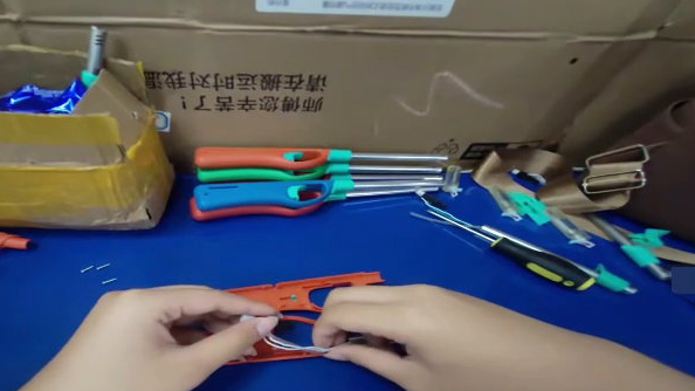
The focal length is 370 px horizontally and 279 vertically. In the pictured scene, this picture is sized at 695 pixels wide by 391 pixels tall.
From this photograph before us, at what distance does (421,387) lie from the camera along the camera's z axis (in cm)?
18.7

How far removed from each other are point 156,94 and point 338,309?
0.940 feet

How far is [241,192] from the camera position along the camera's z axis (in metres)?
0.335

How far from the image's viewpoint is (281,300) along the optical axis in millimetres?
267

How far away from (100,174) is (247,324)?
0.170 meters

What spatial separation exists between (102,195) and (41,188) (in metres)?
0.040

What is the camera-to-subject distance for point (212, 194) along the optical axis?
324mm

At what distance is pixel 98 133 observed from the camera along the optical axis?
0.219 meters

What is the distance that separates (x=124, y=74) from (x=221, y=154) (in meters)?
0.108

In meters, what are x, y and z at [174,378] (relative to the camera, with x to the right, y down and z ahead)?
(-0.080, 0.113, 0.146)

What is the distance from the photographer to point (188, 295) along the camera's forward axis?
0.575ft

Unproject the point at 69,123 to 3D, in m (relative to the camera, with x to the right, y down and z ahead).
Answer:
(-0.163, -0.058, 0.210)

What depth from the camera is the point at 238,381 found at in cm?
20.0

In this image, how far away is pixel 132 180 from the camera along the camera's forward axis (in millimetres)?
262

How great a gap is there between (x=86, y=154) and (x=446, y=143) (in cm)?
36.3

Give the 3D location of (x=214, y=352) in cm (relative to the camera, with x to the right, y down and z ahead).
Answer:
(-6.7, 10.5, 16.7)

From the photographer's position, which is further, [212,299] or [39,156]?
[39,156]

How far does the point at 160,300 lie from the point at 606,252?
0.415 m

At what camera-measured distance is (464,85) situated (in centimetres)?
41.0
